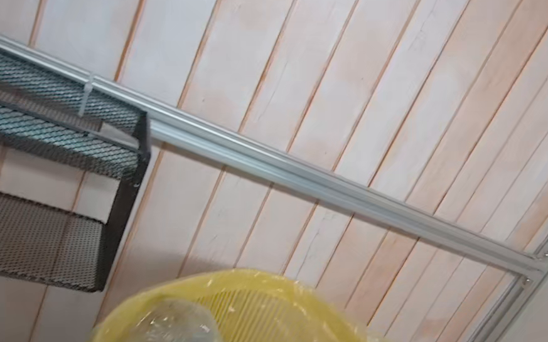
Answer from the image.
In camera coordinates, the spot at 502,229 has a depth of 71 cm.
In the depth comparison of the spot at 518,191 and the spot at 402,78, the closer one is the spot at 402,78.
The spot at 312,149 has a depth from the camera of 57 cm.
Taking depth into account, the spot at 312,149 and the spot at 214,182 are 13 cm apart.
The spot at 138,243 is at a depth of 56 cm.
